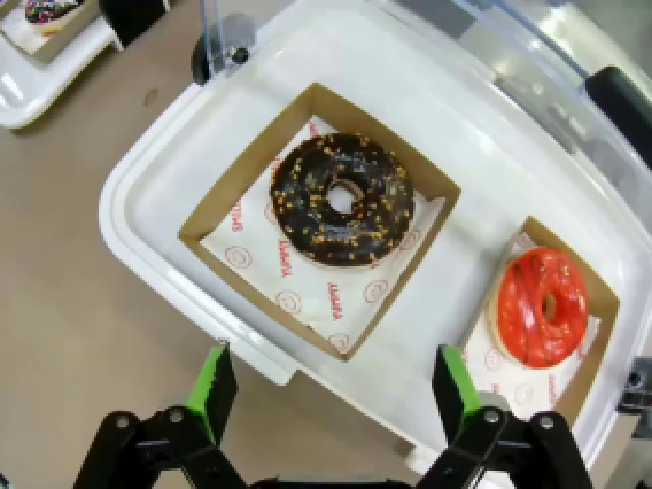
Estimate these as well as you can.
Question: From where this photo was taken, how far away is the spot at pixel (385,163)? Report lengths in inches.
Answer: 9.1 in

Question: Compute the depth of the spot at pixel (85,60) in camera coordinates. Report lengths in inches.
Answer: 9.1 in

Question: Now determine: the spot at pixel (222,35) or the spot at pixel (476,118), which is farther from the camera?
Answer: the spot at pixel (476,118)

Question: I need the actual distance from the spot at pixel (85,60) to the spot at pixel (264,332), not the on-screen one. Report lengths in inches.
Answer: 10.5 in

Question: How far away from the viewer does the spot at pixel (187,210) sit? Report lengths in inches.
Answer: 9.3 in

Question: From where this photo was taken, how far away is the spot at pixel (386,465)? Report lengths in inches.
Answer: 9.4 in

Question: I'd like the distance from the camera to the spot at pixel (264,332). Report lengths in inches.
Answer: 9.0 in

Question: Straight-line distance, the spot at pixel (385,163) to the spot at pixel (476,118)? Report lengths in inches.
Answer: 4.9 in

